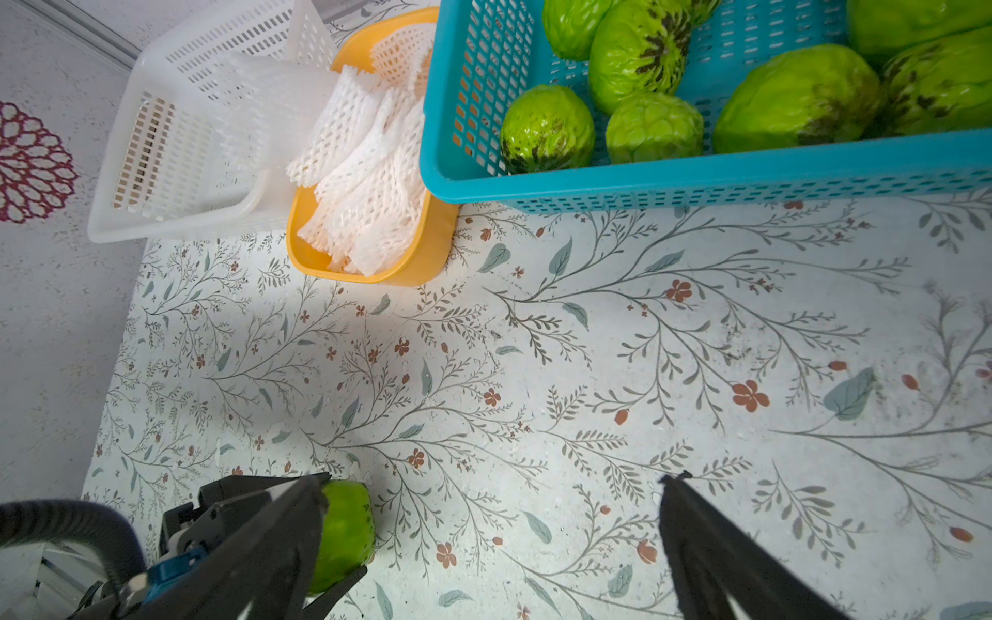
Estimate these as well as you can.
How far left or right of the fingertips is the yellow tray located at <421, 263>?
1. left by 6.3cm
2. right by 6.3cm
1
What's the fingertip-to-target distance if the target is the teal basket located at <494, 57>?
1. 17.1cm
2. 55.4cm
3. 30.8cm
3
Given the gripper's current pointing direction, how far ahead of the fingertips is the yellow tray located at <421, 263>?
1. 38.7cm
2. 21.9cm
2
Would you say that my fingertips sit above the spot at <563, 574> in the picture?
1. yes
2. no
1
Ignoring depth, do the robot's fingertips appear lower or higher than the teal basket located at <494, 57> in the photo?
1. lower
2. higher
1
